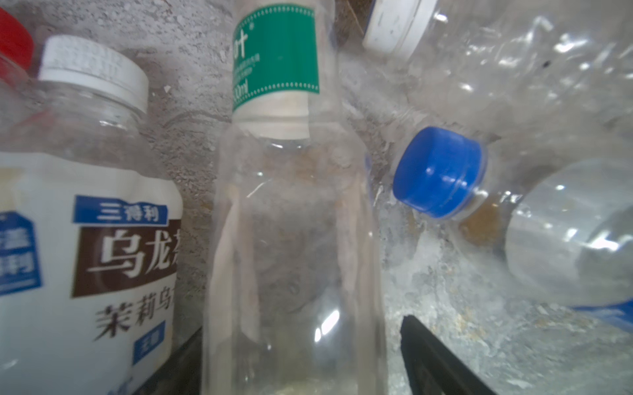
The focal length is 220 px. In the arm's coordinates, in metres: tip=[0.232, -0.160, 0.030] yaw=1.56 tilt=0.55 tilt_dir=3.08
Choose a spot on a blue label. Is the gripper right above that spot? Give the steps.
Blue label: pixel (95, 210)
Where the gripper would land: (307, 311)
Offset right in the picture ≈ -0.063 m
Offset up in the picture ≈ 0.046 m
Picture right, in the arm's axes = (cos(yaw), sin(yaw)) = (cos(1.56), sin(1.56)) = (0.011, 1.000)
Picture up, in the arm's axes = (-sin(yaw), cos(yaw)) = (-1.000, 0.011)
Move = offset right × picture right + offset up × picture up = -0.063 × (0.011, 1.000) + 0.046 × (-1.000, 0.011) = (-0.047, -0.062) m
New position = tip + move = (0.232, -0.160) + (-0.047, -0.062) = (0.185, -0.222) m
Distance to move = √((-0.047)² + (-0.062)²) = 0.078 m
Lined up (within 0.02 m)? 0.078 ≥ 0.02, so no
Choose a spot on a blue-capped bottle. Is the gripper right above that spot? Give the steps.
Blue-capped bottle: pixel (530, 198)
Where the gripper would land: (307, 311)
Offset right in the picture ≈ 0.075 m
Offset up in the picture ≈ 0.051 m
Picture right, in the arm's axes = (cos(yaw), sin(yaw)) = (cos(1.56), sin(1.56)) = (0.011, 1.000)
Picture up, in the arm's axes = (-sin(yaw), cos(yaw)) = (-1.000, 0.011)
Move = offset right × picture right + offset up × picture up = 0.075 × (0.011, 1.000) + 0.051 × (-1.000, 0.011) = (-0.050, 0.076) m
New position = tip + move = (0.232, -0.160) + (-0.050, 0.076) = (0.182, -0.084) m
Distance to move = √((-0.050)² + 0.076²) = 0.091 m
Lined up (within 0.02 m)? 0.091 ≥ 0.02, so no
